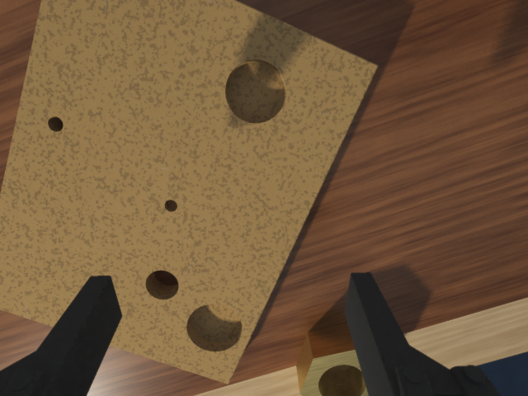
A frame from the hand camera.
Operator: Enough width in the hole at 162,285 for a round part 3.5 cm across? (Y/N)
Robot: N
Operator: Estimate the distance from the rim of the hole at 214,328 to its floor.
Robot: about 0.7 cm
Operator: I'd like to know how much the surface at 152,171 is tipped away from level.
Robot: about 0 deg
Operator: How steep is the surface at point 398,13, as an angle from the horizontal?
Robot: about 0 deg
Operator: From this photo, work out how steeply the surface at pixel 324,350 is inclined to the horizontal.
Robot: about 90 deg
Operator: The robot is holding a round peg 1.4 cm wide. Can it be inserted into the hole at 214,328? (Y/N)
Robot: Y
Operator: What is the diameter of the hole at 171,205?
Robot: about 0.6 cm
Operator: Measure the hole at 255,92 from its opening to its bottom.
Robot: about 0.7 cm
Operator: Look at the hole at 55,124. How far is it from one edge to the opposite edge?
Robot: about 0.6 cm
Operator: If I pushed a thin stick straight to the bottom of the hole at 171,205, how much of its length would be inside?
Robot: about 0.5 cm
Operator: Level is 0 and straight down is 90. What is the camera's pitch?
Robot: about 75 deg
